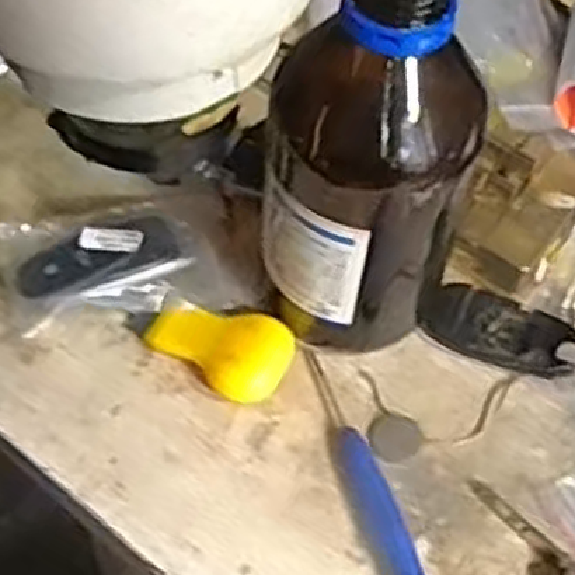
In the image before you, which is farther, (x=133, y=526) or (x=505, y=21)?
(x=505, y=21)

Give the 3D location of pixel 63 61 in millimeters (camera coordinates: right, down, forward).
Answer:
(-56, -57, 254)

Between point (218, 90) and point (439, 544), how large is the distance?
0.20 m

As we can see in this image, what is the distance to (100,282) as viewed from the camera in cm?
42.2

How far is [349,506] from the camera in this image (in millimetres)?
393

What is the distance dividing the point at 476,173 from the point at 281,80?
5.42 inches

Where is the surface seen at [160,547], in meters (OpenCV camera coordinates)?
(-0.046, 0.095, 0.382)

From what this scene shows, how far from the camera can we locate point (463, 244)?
0.44 meters

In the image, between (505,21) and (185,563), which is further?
(505,21)

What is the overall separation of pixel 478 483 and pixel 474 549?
2.6 centimetres

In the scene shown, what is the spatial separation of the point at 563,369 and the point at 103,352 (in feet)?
0.63

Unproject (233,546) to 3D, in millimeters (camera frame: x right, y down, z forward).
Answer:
(-20, 96, 384)

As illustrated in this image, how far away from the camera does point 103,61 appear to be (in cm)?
24.9

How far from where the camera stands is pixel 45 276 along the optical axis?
0.42 metres

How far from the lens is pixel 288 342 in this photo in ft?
1.34

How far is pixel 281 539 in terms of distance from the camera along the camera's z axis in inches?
15.22

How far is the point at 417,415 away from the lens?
41.3cm

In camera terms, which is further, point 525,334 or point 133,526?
point 525,334

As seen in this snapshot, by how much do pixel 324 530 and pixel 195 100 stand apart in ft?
0.60

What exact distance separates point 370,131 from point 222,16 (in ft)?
0.33

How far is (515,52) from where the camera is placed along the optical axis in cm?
44.8
